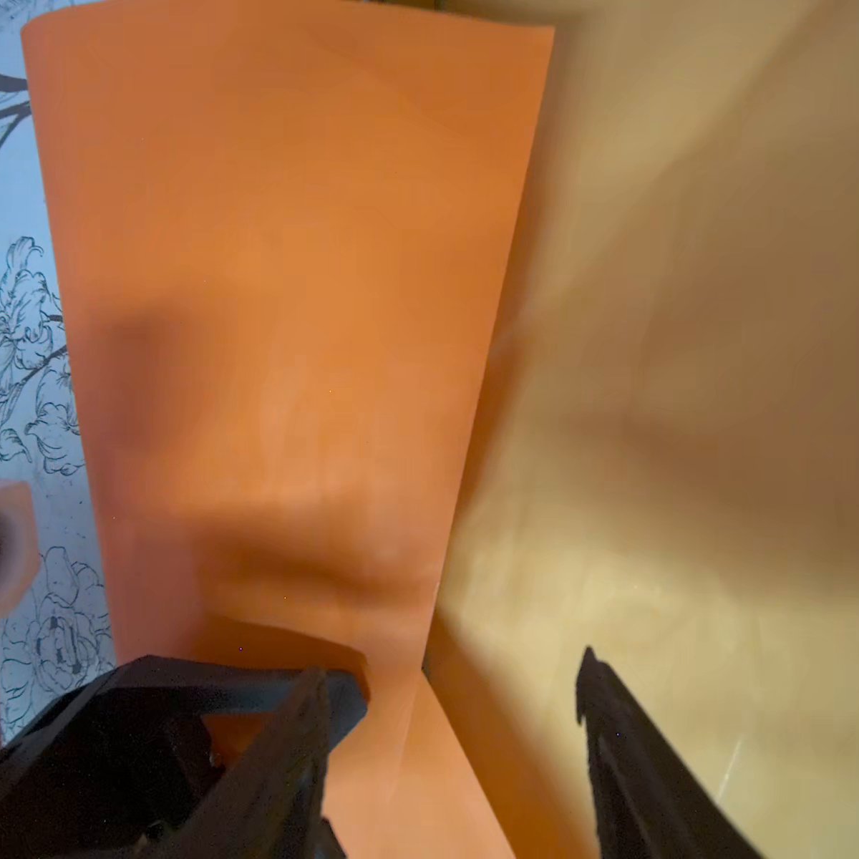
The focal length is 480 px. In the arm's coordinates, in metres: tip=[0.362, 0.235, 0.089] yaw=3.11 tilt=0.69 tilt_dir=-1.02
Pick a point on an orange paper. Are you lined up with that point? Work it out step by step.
Orange paper: pixel (285, 223)
Spot straight below the gripper: (541, 598)
Offset right in the image ~ -0.066 m
Offset up in the image ~ 0.112 m
Image right, in the arm's axes = (cos(yaw), sin(yaw)) = (cos(3.11), sin(3.11)) = (-1.000, 0.032)
Image up, in the arm's axes = (-sin(yaw), cos(yaw)) = (-0.032, -1.000)
Move = offset right * image right + offset up * image up = -0.066 * (-1.000, 0.032) + 0.112 * (-0.032, -1.000) = (0.062, -0.114) m
Target = tip + move = (0.362, 0.235) + (0.062, -0.114) = (0.424, 0.121) m
Length of the move = sqrt(0.062**2 + (-0.114)**2) = 0.130 m
Lined up (within 0.02 m)? 0.130 >= 0.02, so no
